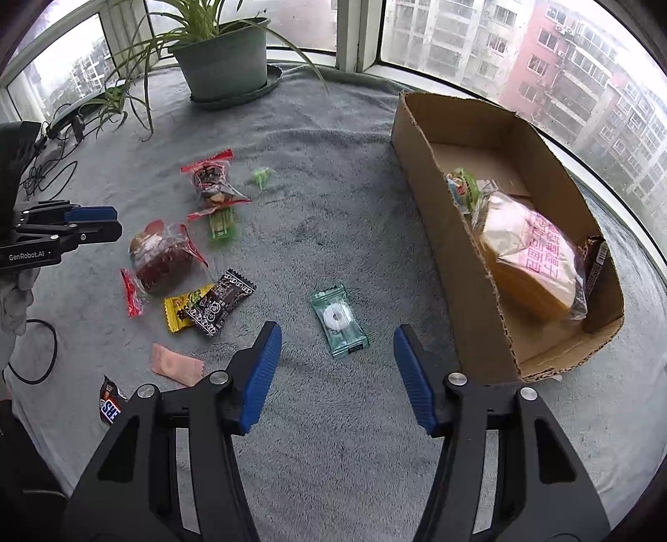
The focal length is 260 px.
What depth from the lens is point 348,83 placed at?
0.32 meters

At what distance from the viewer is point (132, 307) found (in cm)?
14.1

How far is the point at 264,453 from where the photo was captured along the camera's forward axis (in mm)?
126

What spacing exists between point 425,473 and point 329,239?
185 millimetres

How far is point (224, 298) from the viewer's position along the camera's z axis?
16.3cm

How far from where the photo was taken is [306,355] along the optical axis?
15.3 cm

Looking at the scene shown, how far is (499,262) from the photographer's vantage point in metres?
0.15

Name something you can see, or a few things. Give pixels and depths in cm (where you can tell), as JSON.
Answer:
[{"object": "bagged bread loaf", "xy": [530, 258], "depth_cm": 14.2}, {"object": "cardboard box", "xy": [429, 179], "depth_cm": 16.8}, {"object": "green mint packet", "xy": [339, 318], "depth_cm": 16.5}, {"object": "dark bar", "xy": [596, 258]}, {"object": "green snack", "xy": [461, 187], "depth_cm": 19.1}, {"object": "black cable", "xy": [55, 346]}]

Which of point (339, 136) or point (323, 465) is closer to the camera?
point (323, 465)

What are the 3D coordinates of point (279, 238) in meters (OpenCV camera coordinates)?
(-0.043, -0.020, 0.195)

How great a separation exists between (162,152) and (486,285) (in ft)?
1.19

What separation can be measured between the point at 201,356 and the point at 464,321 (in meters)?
0.17

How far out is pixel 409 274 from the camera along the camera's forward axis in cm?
18.4

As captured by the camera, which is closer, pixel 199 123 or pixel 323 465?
pixel 323 465

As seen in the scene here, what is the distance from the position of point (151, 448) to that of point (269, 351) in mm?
60

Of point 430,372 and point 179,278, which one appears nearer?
point 430,372

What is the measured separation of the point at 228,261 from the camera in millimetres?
186

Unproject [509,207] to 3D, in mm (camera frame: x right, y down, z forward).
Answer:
(142, -46, 171)
